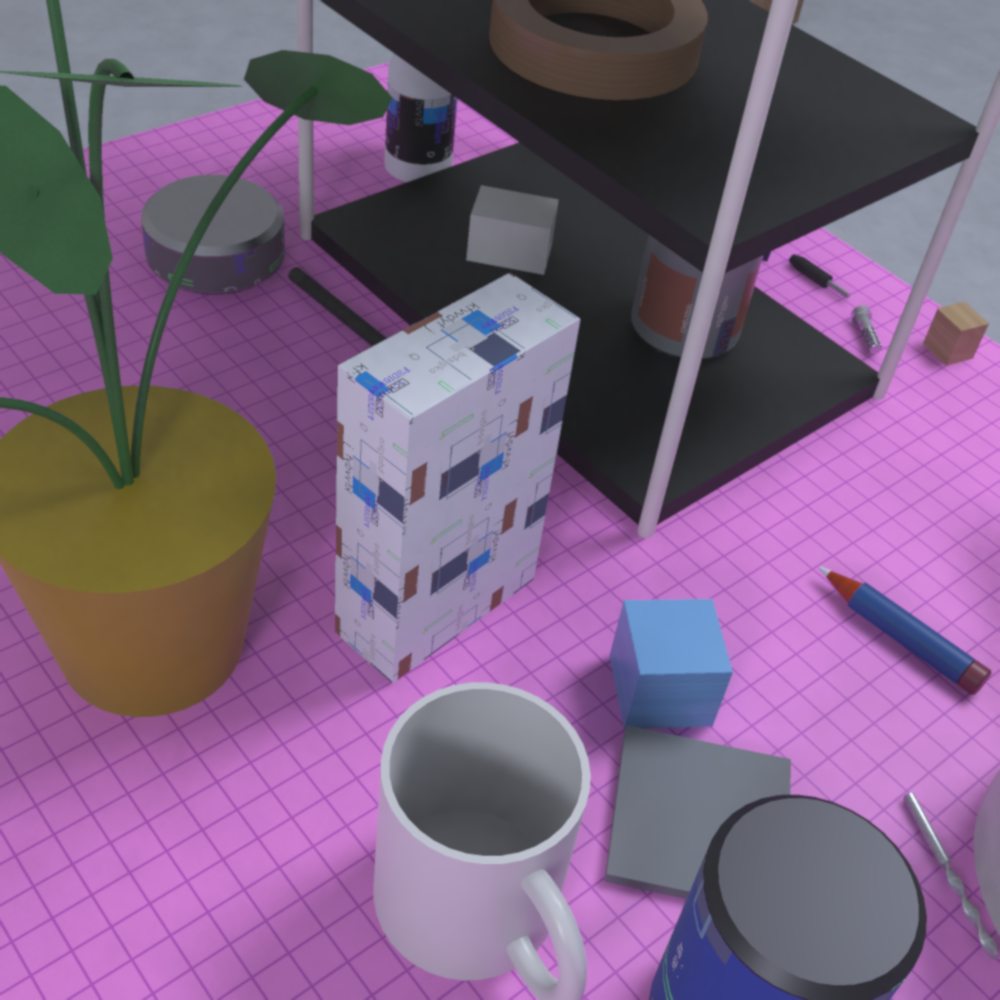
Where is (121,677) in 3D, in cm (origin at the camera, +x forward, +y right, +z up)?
(54.2, -15.8, -7.4)

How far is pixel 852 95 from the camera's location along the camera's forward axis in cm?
66.8

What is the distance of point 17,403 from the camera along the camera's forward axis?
0.46m

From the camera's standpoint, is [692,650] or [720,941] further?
[692,650]

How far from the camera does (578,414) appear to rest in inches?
28.39

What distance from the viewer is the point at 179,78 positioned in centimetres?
219.9

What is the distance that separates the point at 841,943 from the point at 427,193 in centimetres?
58.5

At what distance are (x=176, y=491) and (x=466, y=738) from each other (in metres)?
0.15

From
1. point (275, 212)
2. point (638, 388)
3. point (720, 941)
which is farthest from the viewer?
point (275, 212)

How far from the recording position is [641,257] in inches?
32.78

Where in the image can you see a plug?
[816, 274]

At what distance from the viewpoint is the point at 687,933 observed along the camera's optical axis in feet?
1.46

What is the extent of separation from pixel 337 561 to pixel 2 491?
143mm

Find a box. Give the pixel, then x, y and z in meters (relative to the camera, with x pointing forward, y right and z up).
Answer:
(446, 469), at (0.523, -0.021, 0.012)

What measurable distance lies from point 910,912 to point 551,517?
308 mm

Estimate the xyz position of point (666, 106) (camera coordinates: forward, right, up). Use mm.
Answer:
(641, 82, 194)

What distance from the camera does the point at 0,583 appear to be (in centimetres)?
61.8

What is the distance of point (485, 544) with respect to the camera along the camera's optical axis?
0.59 meters

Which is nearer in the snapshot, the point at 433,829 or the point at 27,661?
the point at 433,829
